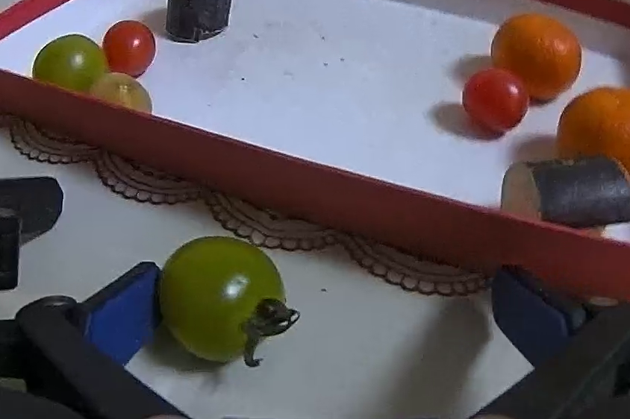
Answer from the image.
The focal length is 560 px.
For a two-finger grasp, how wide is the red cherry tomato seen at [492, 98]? 2.7 centimetres
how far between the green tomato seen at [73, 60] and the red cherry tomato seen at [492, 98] 17.3 centimetres
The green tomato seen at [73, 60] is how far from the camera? 21.4 centimetres
